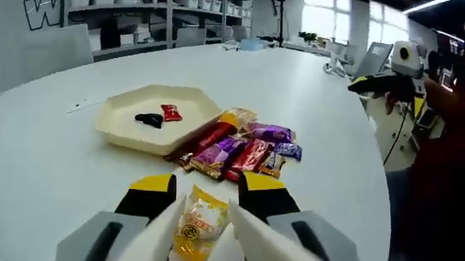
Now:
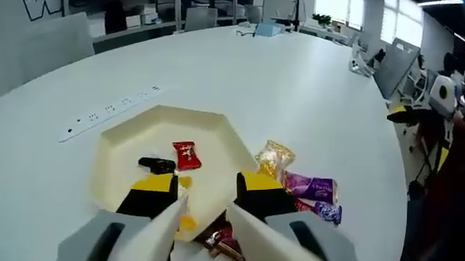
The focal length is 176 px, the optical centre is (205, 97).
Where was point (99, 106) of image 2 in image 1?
[102, 92]
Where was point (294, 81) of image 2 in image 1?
[266, 78]
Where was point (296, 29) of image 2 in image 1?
[280, 45]
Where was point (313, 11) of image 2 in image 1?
[299, 29]
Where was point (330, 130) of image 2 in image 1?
[293, 105]
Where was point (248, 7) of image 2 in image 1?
[236, 28]
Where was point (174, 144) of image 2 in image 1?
[162, 106]
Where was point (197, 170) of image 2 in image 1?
[178, 121]
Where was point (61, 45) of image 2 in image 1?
[64, 52]
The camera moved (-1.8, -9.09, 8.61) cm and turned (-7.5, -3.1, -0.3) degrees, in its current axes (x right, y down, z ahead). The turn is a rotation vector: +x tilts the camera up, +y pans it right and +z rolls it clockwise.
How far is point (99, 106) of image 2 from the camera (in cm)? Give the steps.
In image 1: (102, 92)
Lens distortion: too large to triangulate
Estimated depth ≈ 34.2 cm
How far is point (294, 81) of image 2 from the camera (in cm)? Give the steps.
In image 1: (266, 78)
Lens distortion: too large to triangulate
Estimated depth ≈ 45.6 cm
